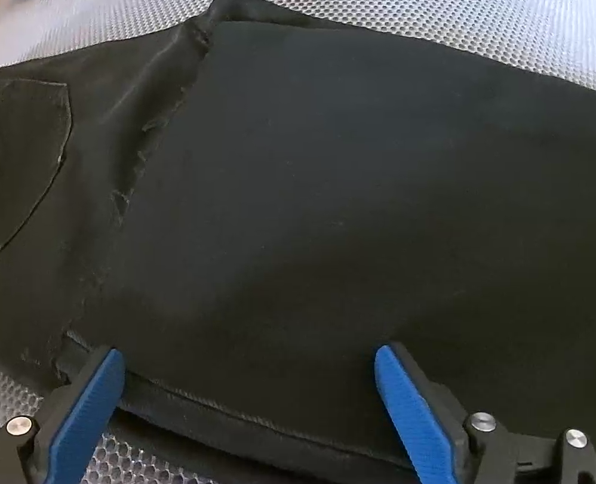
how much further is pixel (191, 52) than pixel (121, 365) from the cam 85 mm
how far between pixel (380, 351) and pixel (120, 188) 131 mm
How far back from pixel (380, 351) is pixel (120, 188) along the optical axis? 48 mm
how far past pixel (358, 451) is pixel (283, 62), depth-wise 67 mm
